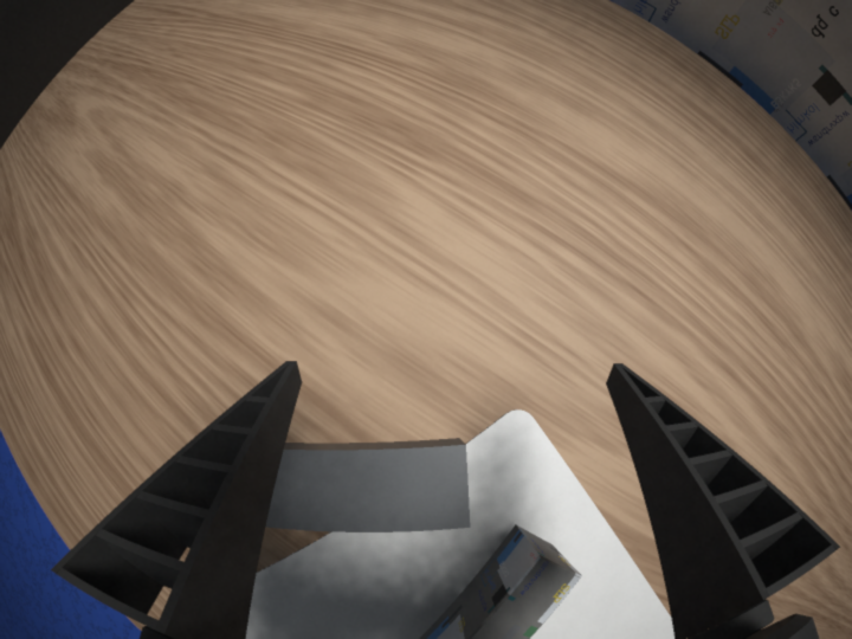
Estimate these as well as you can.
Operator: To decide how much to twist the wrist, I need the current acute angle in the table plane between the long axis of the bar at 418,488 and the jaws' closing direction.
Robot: 4 degrees
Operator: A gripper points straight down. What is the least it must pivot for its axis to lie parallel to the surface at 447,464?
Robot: 90 degrees
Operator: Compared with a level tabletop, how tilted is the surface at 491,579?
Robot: 90 degrees
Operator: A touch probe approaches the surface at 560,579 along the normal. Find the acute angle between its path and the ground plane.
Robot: 90 degrees
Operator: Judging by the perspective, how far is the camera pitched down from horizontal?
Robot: 78 degrees
